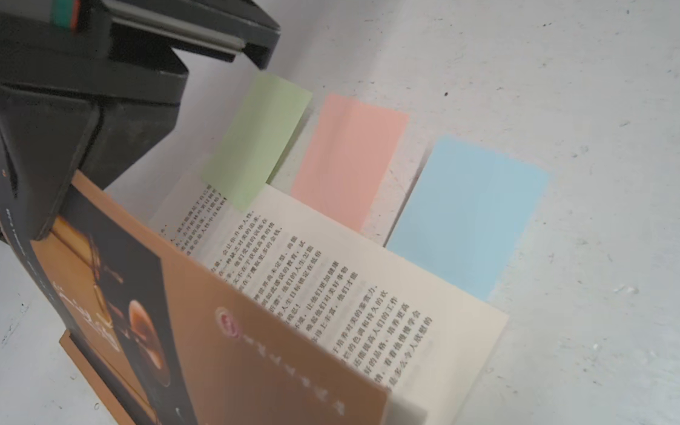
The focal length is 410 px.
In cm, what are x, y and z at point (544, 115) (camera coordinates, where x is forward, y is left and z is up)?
(21.9, -9.8, 4.4)

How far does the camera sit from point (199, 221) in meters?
0.249

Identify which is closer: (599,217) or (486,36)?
(599,217)

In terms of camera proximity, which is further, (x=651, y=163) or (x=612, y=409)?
(x=651, y=163)

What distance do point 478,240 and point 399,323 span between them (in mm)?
51

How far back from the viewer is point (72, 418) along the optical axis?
0.730 feet

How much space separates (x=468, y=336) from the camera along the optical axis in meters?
0.185

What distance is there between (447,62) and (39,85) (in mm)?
214

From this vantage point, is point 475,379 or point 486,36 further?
point 486,36

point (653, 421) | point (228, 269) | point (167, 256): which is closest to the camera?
point (167, 256)

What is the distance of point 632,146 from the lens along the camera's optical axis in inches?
7.95

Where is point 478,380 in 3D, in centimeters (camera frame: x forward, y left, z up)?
(17.7, -5.5, -6.5)

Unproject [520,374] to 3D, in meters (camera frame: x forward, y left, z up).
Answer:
(0.175, -0.071, -0.061)

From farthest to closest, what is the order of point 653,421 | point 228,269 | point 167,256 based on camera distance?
point 228,269
point 653,421
point 167,256

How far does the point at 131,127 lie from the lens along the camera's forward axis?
0.113 meters

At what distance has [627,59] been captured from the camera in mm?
220

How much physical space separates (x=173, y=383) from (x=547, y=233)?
0.166m

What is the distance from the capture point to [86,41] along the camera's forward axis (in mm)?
89

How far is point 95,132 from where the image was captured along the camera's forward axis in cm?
10.8

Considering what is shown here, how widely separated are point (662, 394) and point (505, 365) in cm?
5.0

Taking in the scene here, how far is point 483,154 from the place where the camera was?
0.218 m

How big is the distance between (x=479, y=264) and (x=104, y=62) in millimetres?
167

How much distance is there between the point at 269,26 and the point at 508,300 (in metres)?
0.143
